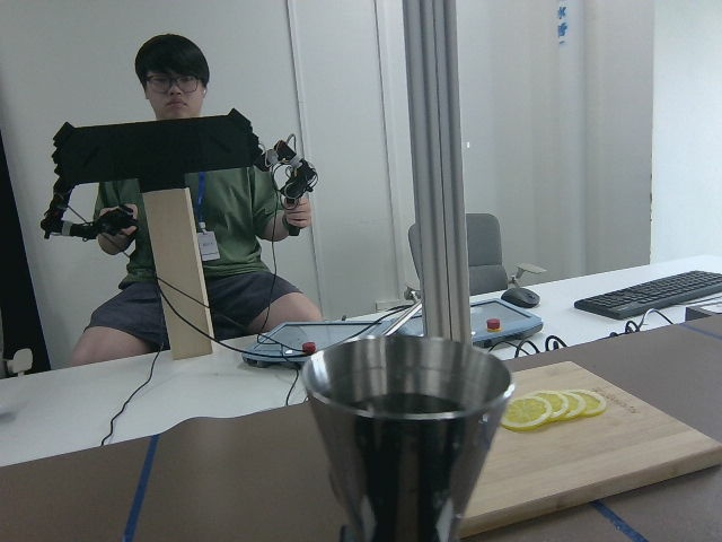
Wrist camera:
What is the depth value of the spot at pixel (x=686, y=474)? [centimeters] roughly 47.7 cm
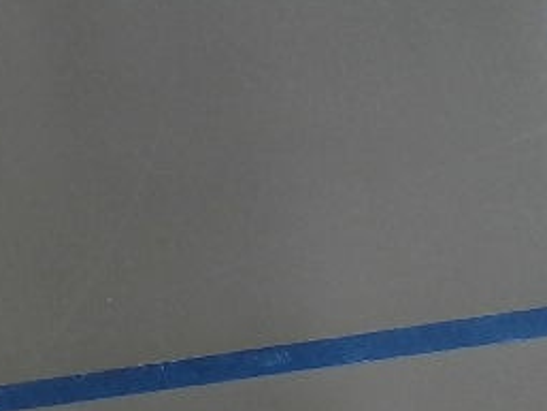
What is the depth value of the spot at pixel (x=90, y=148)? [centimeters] roughly 35.5 cm
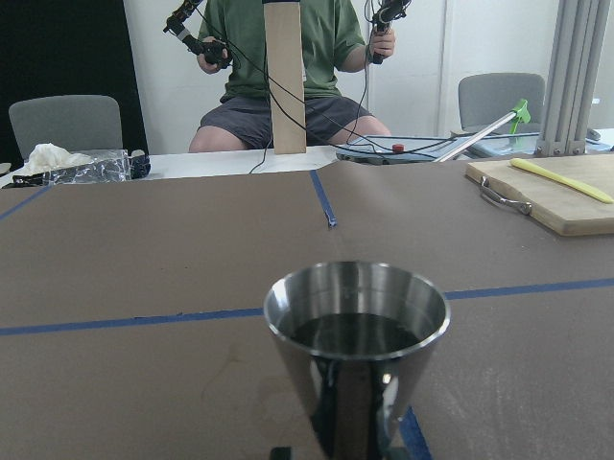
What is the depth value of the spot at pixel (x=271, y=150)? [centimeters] roughly 135.9 cm
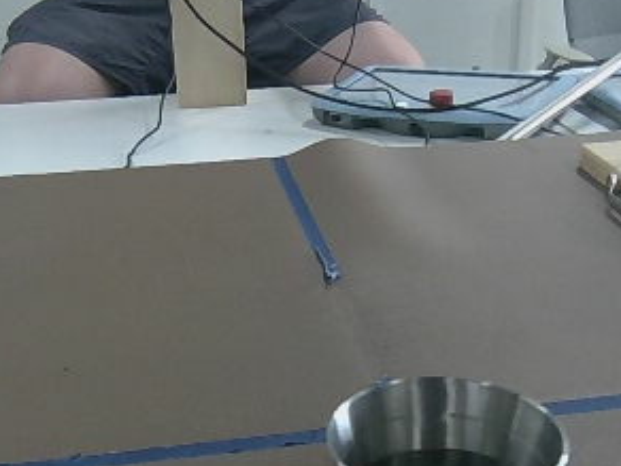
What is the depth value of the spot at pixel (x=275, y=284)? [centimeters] roughly 55.6 cm
